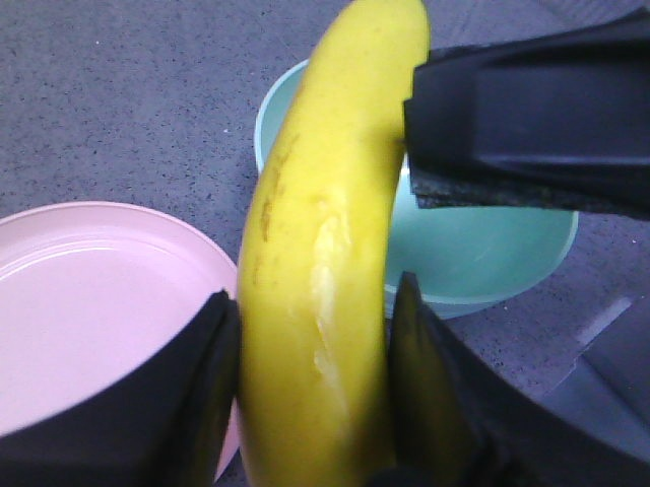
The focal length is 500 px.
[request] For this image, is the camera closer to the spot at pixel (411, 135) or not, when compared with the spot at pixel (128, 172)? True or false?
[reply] true
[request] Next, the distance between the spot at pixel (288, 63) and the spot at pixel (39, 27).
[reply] approx. 8.7 in
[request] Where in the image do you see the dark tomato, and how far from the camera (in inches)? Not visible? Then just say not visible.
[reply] not visible
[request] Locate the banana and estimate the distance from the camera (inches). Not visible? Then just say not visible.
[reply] (316, 255), 4.3 in
